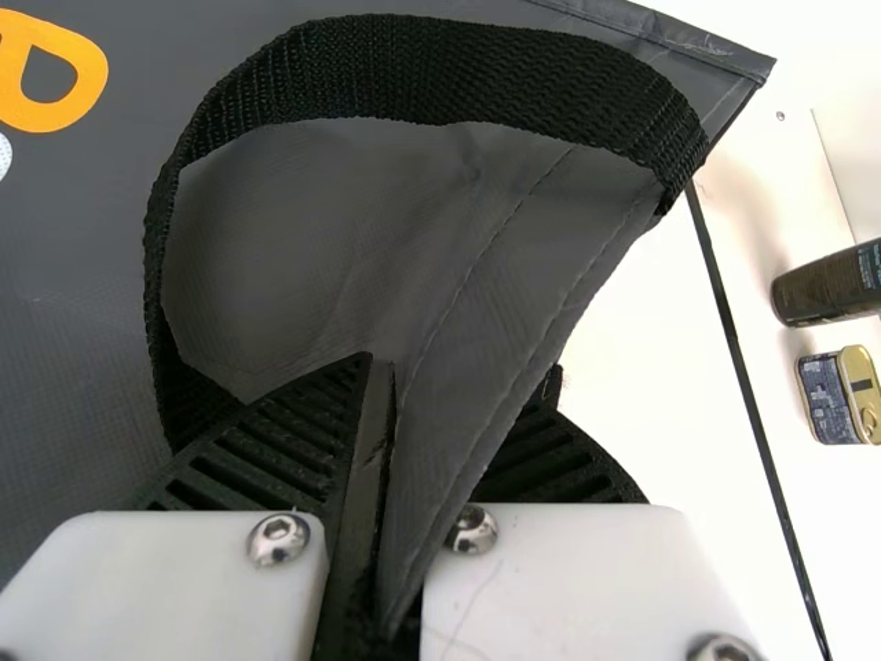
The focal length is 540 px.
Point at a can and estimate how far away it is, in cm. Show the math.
Position in the image: (840, 379)
Endpoints: (831, 352), (852, 444)
Span in the image = sqrt((852 - 831)**2 + (444 - 352)**2) = 94 px
Actual span ~ 9.3 cm
Distance from the camera = focal length * actual span / span in the image = 540 * 9.3 / 94 = 53.4 cm
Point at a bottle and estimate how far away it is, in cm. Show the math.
Position in the image: (836, 288)
Endpoints: (823, 258), (838, 320)
Span in the image = sqrt((838 - 823)**2 + (320 - 258)**2) = 64 px
Actual span ~ 6.4 cm
Distance from the camera = focal length * actual span / span in the image = 540 * 6.4 / 64 = 54.0 cm
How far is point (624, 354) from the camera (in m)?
0.467
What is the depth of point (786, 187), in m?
0.652
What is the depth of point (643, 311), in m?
0.491
